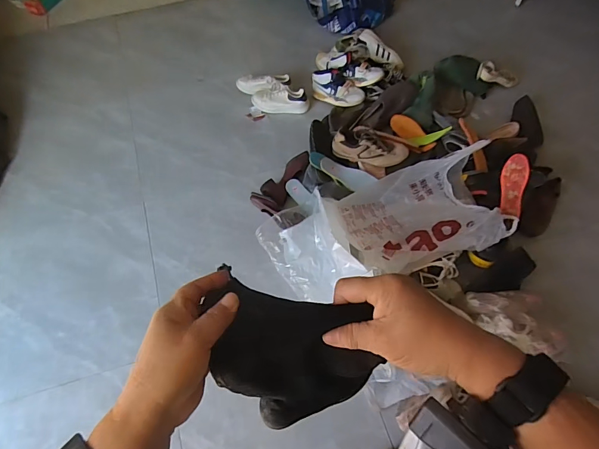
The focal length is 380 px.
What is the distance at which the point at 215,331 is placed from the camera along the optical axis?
0.967ft

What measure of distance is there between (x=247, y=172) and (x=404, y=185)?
1.912 ft

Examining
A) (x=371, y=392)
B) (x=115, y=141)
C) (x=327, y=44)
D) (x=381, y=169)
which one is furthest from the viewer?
(x=327, y=44)

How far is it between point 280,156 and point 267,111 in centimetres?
24.9

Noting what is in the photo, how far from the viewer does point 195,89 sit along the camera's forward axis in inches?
64.83

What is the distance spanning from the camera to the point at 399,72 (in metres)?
1.615

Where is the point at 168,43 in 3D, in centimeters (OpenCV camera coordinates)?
(-61.0, -84.4, 172.3)

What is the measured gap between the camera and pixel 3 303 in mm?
1203

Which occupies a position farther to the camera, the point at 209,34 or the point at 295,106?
the point at 209,34

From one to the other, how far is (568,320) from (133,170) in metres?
1.620

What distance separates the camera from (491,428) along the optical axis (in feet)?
0.856

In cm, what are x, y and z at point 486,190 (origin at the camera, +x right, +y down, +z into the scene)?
(60.8, -11.2, 128.8)

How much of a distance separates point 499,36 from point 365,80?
2.432ft

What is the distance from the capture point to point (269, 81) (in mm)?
1555

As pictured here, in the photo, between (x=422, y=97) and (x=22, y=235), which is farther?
(x=422, y=97)

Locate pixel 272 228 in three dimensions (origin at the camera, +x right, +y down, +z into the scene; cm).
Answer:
(-10.0, 1.6, 133.1)

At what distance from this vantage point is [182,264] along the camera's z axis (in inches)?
51.50

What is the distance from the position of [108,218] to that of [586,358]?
164.3 centimetres

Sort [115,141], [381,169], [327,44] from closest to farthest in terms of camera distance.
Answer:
[381,169] < [115,141] < [327,44]

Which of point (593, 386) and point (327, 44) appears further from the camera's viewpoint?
point (327, 44)

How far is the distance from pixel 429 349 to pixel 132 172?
1.440 meters

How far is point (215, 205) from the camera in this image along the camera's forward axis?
1.406m

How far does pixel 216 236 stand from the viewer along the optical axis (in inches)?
53.36
